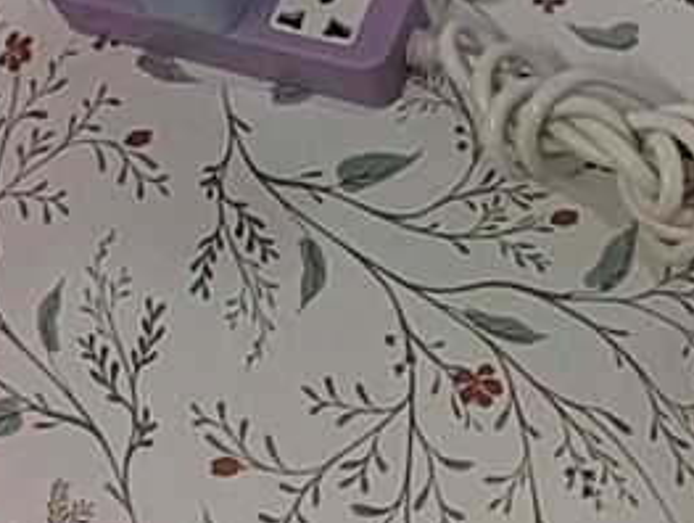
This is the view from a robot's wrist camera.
Ranking the spot at pixel (682, 180) and the spot at pixel (312, 1) by depth, the farther comes out as the spot at pixel (312, 1).
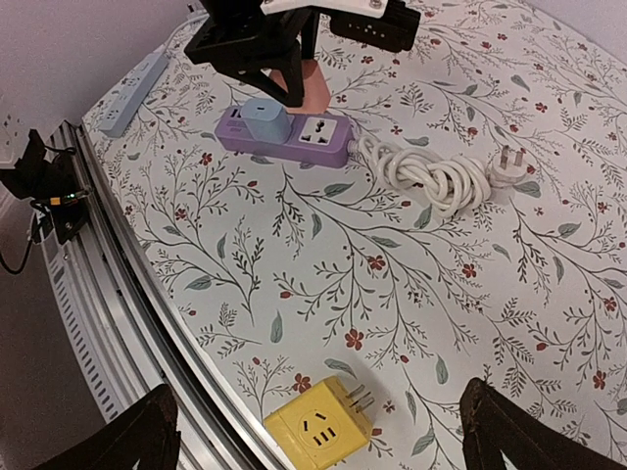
Ranking the spot at pixel (99, 202) and the spot at pixel (168, 271) by depth, the farther comes out as the spot at pixel (99, 202).
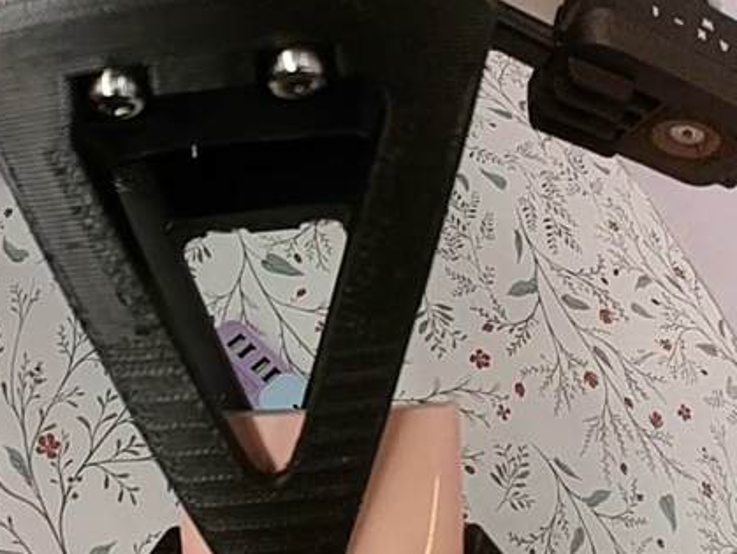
Ranking the spot at pixel (544, 535) and the spot at pixel (303, 27) by depth, the farther comes out as the spot at pixel (544, 535).
